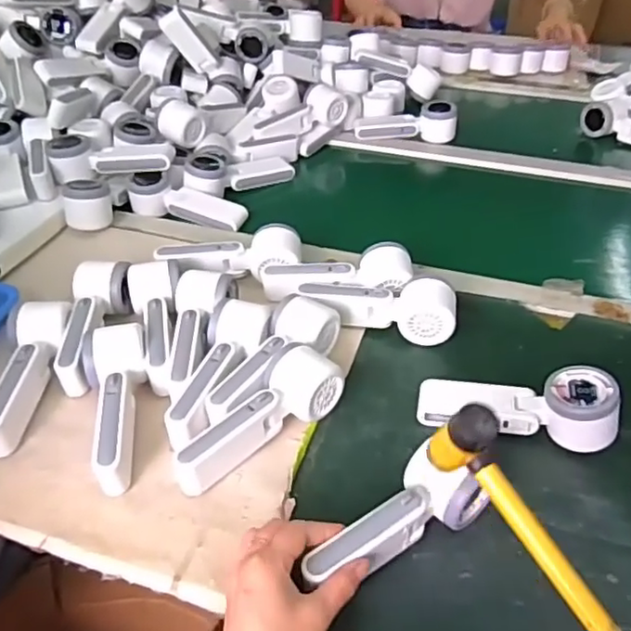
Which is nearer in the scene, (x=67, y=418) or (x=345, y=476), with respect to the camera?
(x=345, y=476)

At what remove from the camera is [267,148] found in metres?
0.946

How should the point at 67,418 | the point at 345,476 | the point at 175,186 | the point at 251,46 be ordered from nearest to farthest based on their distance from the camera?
the point at 345,476, the point at 67,418, the point at 175,186, the point at 251,46

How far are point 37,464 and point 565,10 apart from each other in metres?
1.555

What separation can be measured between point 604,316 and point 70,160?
701 millimetres

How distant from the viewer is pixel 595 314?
26.67 inches

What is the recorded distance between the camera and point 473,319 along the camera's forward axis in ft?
2.186

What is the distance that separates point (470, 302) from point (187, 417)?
1.099 feet

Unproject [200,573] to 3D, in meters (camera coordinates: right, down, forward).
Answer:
(-0.085, 0.192, 0.453)

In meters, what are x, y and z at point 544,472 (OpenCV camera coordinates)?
(0.193, 0.133, 0.514)

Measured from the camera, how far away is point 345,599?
397 millimetres

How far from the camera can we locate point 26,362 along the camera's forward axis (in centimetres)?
56.0

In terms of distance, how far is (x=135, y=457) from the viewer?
1.739 ft

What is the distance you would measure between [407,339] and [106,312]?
320mm

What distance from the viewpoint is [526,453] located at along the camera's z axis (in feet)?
1.727

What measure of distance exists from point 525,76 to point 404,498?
113.9 cm

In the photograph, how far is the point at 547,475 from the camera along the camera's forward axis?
1.682 feet

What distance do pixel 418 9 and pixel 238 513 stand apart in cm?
161.5

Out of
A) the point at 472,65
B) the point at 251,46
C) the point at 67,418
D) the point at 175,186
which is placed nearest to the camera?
the point at 67,418

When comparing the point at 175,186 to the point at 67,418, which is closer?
the point at 67,418

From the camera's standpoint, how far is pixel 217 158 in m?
0.865

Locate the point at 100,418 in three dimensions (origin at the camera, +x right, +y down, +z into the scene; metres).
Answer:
(-0.182, 0.087, 0.515)

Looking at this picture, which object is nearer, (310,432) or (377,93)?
(310,432)
